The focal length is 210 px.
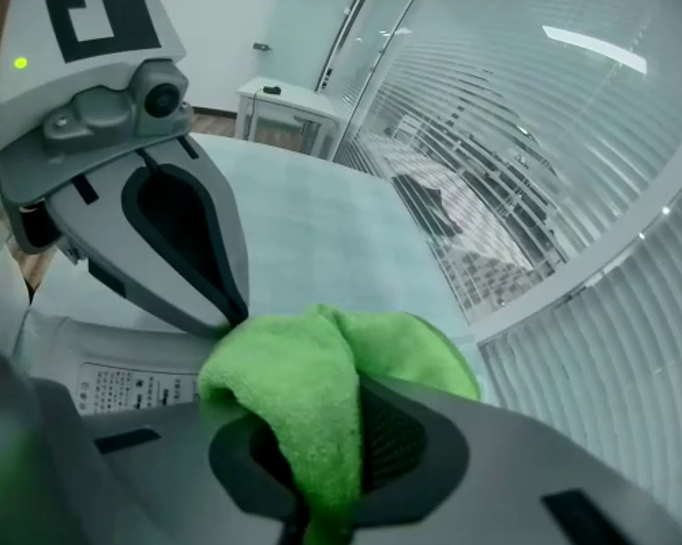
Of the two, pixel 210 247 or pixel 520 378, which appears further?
pixel 520 378

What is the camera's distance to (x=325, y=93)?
1492 millimetres

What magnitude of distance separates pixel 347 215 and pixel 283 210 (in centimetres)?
11.8

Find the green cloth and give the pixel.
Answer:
(291,386)

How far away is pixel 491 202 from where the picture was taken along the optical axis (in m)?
0.322

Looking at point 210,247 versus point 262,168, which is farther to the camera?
point 262,168

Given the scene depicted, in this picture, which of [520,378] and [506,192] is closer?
[520,378]

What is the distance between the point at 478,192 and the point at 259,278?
0.421 meters

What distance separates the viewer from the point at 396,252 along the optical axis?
360 mm

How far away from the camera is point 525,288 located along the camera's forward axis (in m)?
0.250

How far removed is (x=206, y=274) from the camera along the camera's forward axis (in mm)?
96

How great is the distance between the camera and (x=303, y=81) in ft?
6.645

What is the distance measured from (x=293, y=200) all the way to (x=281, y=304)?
195 millimetres

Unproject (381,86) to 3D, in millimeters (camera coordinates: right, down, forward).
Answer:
(183, -852, 744)

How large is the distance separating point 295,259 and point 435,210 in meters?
0.366

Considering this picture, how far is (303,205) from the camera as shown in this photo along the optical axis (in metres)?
0.339

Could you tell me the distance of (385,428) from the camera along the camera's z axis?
0.245 feet

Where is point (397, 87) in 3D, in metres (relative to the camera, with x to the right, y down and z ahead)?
(0.218, -0.716, 0.624)
